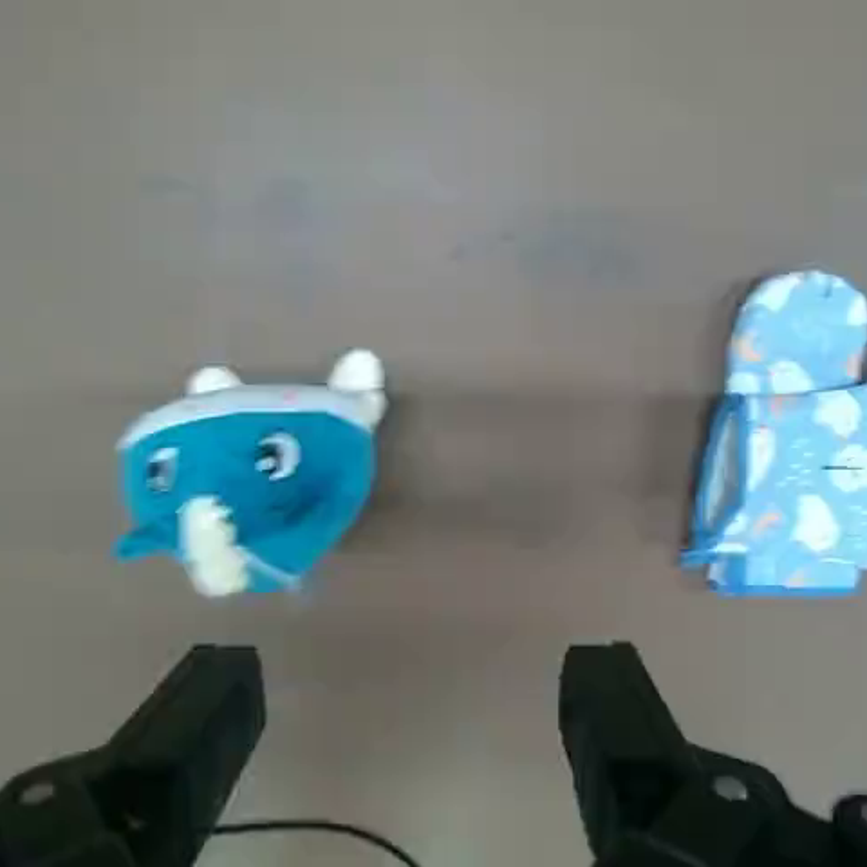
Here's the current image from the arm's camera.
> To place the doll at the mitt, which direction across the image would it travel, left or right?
right
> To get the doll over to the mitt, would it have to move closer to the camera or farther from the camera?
farther
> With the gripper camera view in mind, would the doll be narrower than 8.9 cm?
no
